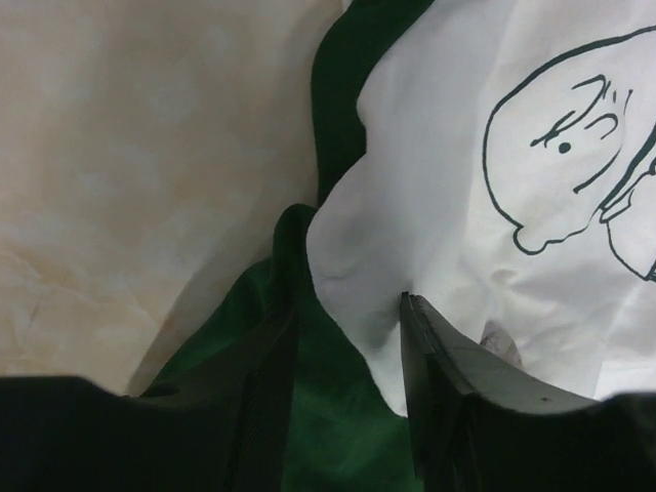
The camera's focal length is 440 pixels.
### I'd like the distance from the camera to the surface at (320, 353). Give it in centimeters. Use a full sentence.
The camera is separated from the surface at (320, 353) by 15.9 centimeters.

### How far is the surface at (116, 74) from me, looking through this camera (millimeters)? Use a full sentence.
In camera coordinates, the surface at (116, 74) has a depth of 130 millimeters.

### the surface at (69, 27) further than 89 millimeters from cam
yes

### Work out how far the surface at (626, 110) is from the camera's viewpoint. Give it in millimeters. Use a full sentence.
In this image, the depth of the surface at (626, 110) is roughly 178 millimeters.

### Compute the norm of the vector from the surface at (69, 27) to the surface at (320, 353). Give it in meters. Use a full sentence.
The segment joining the surface at (69, 27) and the surface at (320, 353) has a length of 0.124 meters.

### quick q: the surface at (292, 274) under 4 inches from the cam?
no

